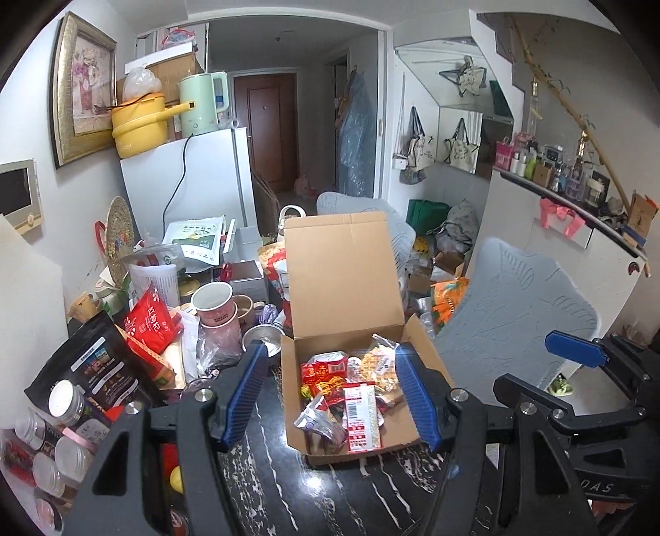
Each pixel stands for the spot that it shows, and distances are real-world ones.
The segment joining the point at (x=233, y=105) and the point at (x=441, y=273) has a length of 331cm.
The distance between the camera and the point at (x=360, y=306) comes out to 50cm.
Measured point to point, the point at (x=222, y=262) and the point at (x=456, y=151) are 227cm apart.
